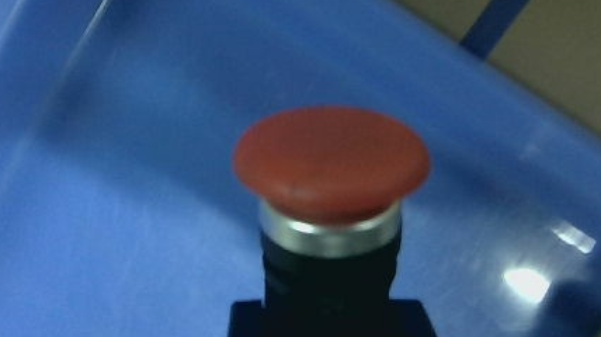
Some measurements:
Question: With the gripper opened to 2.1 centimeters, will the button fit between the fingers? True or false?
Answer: false

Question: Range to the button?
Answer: The depth is 11.8 centimeters.

